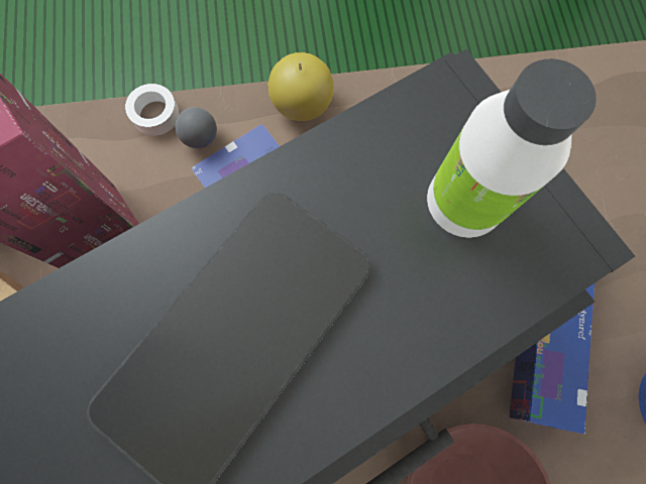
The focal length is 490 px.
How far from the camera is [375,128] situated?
1.000 ft

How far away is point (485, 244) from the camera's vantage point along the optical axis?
0.286 m

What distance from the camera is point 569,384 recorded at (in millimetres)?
402

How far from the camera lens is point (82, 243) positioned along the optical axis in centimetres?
39.7

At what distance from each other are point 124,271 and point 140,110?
28.8 centimetres

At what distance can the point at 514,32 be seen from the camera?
1324 mm

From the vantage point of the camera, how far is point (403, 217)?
0.289m

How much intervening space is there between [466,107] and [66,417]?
0.954ft

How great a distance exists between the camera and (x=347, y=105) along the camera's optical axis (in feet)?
1.695

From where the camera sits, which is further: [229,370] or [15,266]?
[15,266]

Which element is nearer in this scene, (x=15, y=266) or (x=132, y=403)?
(x=132, y=403)

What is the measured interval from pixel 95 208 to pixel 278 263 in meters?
0.177

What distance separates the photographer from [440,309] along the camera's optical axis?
27.5 centimetres

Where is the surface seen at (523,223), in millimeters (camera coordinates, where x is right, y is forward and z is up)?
(118, 290, 11)

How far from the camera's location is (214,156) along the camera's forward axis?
497 mm

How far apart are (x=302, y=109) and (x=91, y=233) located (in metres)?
0.218

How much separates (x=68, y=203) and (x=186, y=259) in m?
0.122

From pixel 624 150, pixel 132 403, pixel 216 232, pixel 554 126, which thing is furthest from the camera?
pixel 624 150

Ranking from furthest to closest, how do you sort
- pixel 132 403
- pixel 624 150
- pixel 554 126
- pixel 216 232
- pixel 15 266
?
pixel 624 150 → pixel 15 266 → pixel 216 232 → pixel 132 403 → pixel 554 126

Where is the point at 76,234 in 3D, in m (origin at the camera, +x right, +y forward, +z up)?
(-0.191, 0.381, 0.006)

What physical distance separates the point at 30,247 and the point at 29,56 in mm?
1176

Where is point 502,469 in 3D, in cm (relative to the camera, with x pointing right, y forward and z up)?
(15.1, 41.5, -19.2)

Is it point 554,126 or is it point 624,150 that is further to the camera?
point 624,150
